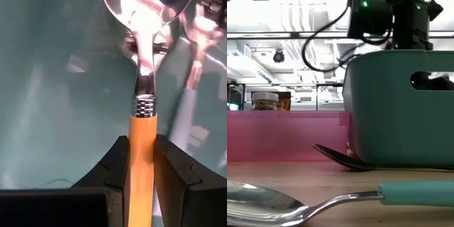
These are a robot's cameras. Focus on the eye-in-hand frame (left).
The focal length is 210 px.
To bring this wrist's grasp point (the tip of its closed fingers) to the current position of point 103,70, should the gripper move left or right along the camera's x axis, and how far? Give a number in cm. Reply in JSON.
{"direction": "left", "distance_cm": 2.3}

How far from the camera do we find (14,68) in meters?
0.139

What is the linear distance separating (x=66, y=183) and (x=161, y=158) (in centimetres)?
10.4

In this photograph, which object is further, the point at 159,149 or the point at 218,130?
the point at 218,130

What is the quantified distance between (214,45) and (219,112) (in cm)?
4.3

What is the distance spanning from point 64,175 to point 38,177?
2.1cm

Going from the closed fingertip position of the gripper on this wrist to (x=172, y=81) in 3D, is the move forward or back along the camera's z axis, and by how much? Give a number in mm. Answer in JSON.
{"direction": "forward", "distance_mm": 20}

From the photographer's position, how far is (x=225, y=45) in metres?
0.118

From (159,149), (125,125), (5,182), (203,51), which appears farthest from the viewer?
(5,182)

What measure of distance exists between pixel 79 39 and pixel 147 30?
0.054m

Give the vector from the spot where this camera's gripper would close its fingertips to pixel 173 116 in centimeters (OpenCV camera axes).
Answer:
(2.3, -1.6, 2.6)

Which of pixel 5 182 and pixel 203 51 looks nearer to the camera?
pixel 203 51

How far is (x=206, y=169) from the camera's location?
2.68 inches

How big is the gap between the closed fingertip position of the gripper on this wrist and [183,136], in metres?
0.037

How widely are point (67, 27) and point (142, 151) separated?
8.8 cm

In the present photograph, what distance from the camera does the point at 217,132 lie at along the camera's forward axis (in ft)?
0.437

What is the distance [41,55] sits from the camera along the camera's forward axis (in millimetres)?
132

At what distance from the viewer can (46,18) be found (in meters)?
0.126

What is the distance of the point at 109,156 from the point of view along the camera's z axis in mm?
81

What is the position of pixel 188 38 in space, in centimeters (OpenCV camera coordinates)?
(4.4, -4.4, 11.8)

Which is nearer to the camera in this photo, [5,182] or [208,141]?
[208,141]

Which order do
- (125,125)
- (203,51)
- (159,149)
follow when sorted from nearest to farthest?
1. (159,149)
2. (203,51)
3. (125,125)

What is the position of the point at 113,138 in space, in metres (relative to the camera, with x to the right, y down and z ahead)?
(0.000, 0.018, 0.146)

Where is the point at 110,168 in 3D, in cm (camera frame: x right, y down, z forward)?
(-0.1, 1.9, 7.0)

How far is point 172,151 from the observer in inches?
3.27

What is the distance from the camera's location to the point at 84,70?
0.440 ft

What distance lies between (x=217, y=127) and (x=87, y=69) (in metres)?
0.093
